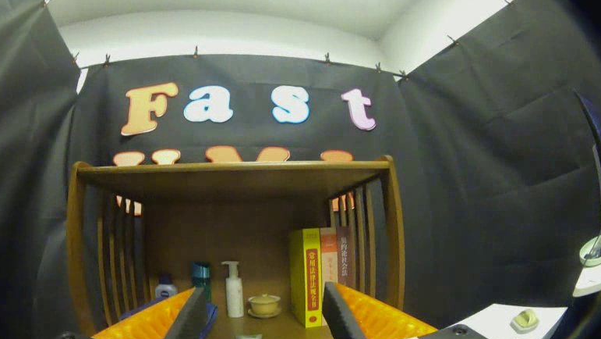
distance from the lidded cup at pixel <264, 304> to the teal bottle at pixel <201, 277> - 180 mm
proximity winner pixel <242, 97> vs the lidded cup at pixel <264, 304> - The lidded cup at pixel <264, 304>
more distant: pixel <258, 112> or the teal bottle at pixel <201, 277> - Pixel <258, 112>
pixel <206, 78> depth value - 1113 mm
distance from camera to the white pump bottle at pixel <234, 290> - 570 mm
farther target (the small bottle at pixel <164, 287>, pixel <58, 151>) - Pixel <58, 151>
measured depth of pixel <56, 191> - 715 mm
